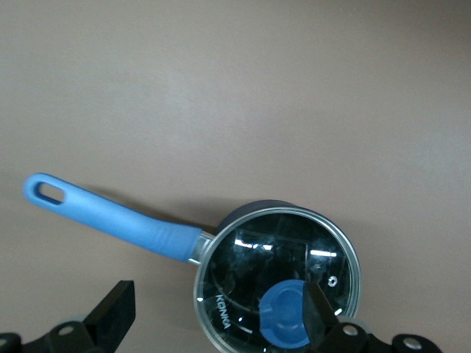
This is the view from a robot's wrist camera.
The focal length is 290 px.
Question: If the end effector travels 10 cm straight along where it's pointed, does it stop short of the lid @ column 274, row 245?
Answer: yes

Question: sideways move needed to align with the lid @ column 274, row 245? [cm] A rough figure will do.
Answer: Roughly 5 cm to the right.

